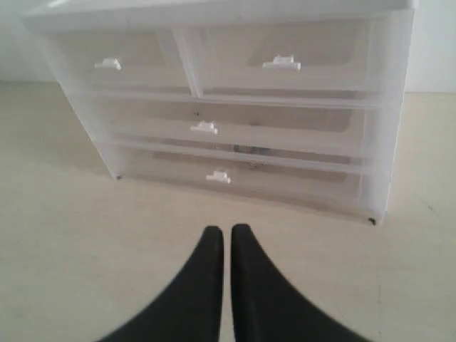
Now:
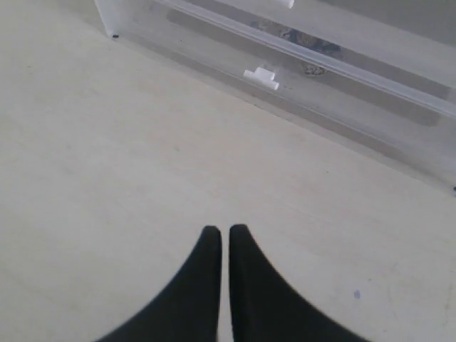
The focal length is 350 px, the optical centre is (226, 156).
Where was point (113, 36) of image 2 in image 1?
[117, 177]
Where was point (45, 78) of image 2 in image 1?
[73, 217]
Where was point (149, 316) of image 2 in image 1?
on the gripper
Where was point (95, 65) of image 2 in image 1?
[107, 200]
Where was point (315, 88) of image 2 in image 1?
[257, 176]
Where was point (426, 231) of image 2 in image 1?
[355, 253]
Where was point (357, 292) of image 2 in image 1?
hidden
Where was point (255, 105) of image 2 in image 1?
[222, 198]
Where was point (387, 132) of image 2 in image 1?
[313, 193]
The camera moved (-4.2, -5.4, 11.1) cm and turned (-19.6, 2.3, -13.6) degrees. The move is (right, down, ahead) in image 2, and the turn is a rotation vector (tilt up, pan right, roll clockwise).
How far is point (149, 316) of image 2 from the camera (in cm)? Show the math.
Match in image 1: it moves with the camera, so can't triangulate
Depth by eye ≈ 6.8 cm
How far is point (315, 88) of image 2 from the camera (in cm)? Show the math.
Match in image 1: (257, 176)
Lens distortion: small
With the camera's turn undone = (257, 176) rotated by (19.6, -2.3, 13.6) degrees = (253, 60)
Disparity in x = 253 − 315 = -62 px
Pixels from centre = 253 − 226 = 27 px
Depth = (focal length × move right − pixels from centre × move ahead) / disparity = (350 × (-4.2) − 27 × 11.1) / (-62) = (-1470 − 299.7) / (-62) = -1769.7 / (-62) = 28.5 cm
